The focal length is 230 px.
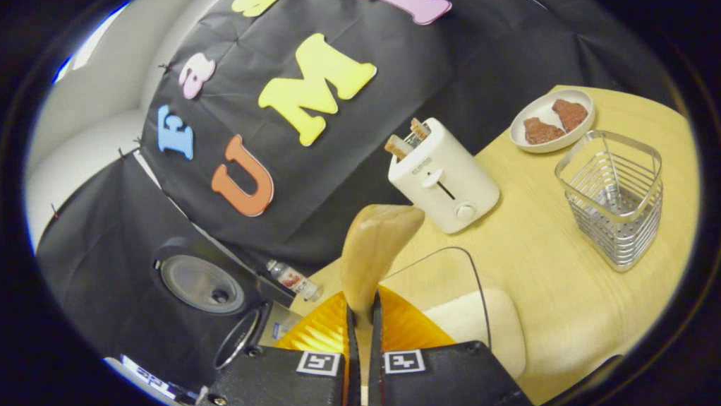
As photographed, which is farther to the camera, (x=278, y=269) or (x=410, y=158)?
(x=278, y=269)

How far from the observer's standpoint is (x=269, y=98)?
0.638 meters

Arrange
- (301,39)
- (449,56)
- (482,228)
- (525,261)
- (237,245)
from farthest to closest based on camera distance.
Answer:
(237,245), (301,39), (449,56), (482,228), (525,261)

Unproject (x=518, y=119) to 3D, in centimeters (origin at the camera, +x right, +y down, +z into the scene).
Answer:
(37.0, -21.8, 39.9)

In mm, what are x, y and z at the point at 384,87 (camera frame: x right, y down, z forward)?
(67, -365, 553)

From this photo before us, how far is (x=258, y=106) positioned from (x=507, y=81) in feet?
2.634

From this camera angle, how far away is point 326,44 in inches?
20.62

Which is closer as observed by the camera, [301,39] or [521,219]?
[521,219]

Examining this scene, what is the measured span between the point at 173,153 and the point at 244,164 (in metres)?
0.510

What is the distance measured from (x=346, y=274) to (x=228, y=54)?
96.8 cm

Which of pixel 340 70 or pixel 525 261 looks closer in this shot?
pixel 525 261

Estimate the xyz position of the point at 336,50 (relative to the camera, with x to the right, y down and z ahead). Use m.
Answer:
(-0.069, -0.516, 0.528)

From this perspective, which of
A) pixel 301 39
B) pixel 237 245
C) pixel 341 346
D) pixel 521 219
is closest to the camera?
pixel 341 346

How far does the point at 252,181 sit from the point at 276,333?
659 mm

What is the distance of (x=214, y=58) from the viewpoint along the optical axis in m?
0.578

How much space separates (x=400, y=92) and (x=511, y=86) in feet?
1.127

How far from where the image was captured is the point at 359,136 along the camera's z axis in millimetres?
634

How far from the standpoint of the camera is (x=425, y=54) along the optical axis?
0.470 metres

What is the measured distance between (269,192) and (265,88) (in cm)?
42.3

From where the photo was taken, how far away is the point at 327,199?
0.738 metres

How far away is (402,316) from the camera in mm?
101

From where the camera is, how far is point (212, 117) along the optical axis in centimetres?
69.6

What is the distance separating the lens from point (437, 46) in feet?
1.472
